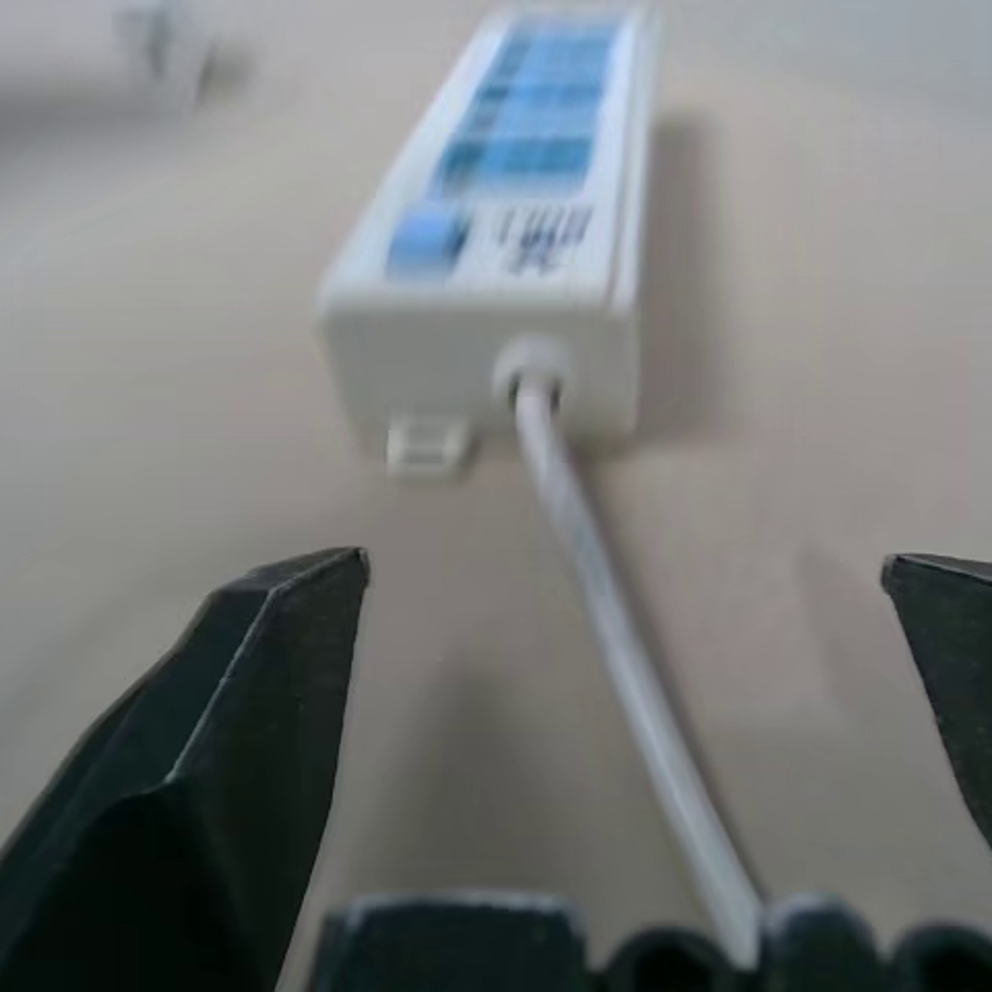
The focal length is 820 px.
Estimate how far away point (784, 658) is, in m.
0.144
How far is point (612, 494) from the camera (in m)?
0.173
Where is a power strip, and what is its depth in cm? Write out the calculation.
Location: (484, 269)
Opposite edges: (353, 234), (640, 248)
Apparent size = sqrt((640 - 353)^2 + (248 - 234)^2) = 287 px
True size ≈ 6.0 cm
Distance from the camera = focal length * true size / apparent size = 820 * 6.0 / 287 = 17.1 cm
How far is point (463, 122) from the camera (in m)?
0.209
